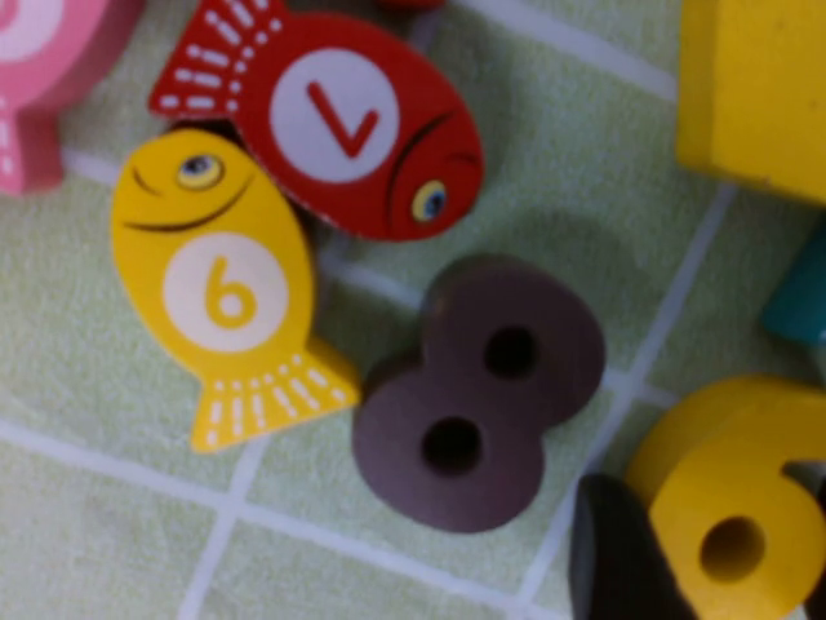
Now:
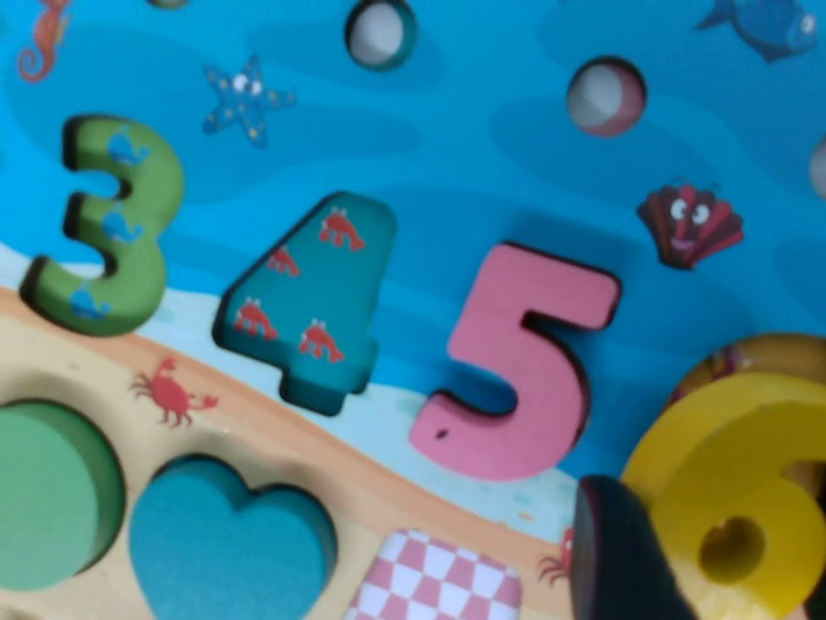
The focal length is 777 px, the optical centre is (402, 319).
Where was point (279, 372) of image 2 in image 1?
out of view
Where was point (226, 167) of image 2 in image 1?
out of view
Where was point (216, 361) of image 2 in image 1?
out of view
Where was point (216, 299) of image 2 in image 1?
out of view
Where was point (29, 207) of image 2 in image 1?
out of view
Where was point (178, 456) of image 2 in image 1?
out of view
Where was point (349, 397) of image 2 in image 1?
out of view
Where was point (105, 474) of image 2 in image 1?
out of view
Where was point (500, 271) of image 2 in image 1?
out of view
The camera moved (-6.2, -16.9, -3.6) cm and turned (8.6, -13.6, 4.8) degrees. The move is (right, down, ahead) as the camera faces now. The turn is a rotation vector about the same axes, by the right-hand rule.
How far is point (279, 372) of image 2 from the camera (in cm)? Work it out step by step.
In image 1: out of view, so can't triangulate
Depth by eye ≈ 14.1 cm
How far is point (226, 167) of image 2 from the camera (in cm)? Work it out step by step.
In image 1: out of view, so can't triangulate
Depth by eye ≈ 13.9 cm
